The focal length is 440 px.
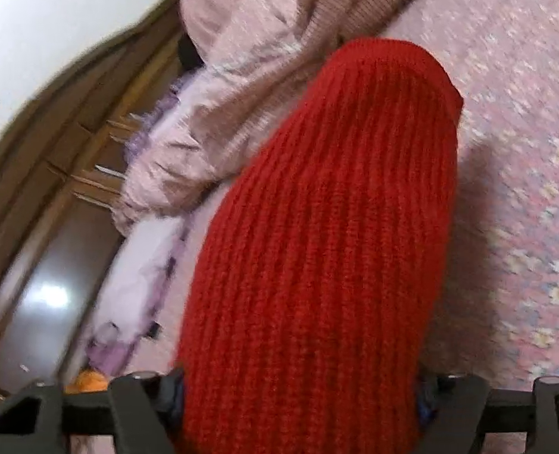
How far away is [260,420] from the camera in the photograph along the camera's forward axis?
0.285ft

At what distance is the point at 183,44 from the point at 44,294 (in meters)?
1.087

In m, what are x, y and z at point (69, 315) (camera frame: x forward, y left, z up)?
(1.148, 0.601, -0.247)

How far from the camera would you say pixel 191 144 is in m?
0.891

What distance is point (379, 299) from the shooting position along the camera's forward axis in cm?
10.5

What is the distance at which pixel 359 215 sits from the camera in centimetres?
11.8

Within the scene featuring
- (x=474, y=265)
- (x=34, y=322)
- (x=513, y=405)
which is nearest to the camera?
(x=513, y=405)

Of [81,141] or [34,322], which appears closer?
[34,322]

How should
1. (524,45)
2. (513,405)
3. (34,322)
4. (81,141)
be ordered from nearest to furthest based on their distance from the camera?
(513,405)
(524,45)
(34,322)
(81,141)

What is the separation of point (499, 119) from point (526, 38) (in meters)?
0.075

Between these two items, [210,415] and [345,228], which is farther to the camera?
[345,228]

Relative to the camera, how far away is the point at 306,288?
4.11 inches

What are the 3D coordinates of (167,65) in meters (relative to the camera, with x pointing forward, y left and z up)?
(1.696, 0.460, 0.663)

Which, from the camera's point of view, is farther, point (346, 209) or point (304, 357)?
point (346, 209)

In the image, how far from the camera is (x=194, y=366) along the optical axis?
10.0cm

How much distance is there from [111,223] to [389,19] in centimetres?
106.7

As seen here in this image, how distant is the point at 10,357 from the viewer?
41.09 inches

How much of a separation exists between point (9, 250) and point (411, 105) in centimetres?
138.2

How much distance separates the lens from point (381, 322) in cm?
10.2

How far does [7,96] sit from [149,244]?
0.992 m

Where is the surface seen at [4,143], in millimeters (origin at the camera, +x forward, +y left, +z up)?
(1285, 940, 294)

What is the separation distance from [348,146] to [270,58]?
1.690ft

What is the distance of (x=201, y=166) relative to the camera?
34.53 inches
